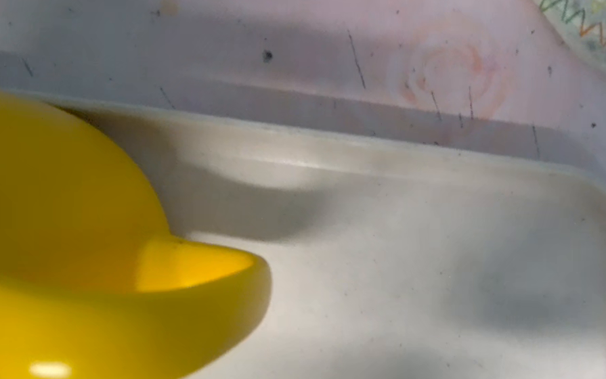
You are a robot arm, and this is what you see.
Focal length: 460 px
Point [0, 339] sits 74 mm from the camera.
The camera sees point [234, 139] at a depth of 158 mm.
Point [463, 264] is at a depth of 140 mm.
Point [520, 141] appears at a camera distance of 139 mm.
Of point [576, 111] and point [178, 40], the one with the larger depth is point [178, 40].
